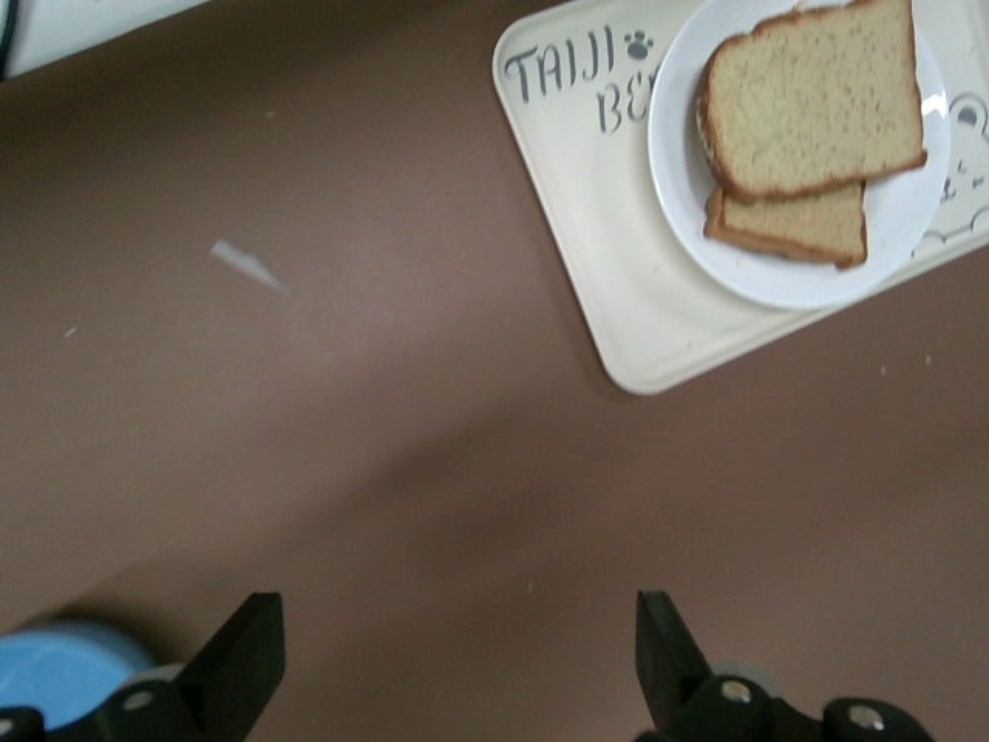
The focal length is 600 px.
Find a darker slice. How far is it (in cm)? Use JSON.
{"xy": [796, 224], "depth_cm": 40.8}
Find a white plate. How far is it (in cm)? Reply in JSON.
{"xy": [680, 169], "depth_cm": 42.1}
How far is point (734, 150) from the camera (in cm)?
38.0
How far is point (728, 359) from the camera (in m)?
0.445
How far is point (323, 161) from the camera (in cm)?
39.0
